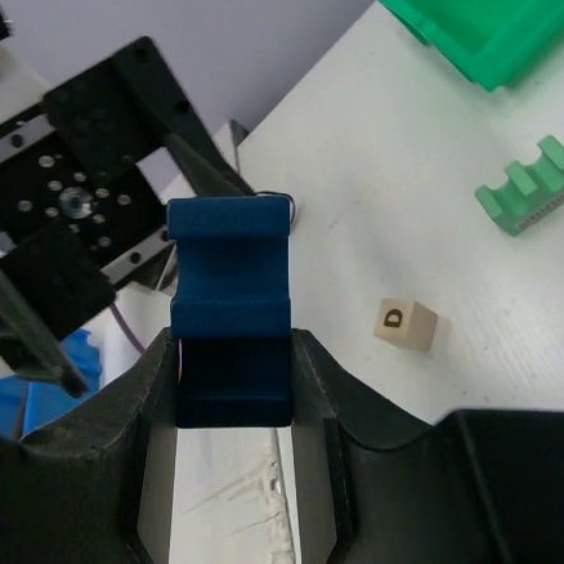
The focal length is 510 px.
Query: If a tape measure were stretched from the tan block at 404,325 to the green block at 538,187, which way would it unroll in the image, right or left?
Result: Right.
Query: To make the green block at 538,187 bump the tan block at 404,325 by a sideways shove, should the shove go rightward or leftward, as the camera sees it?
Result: Leftward.
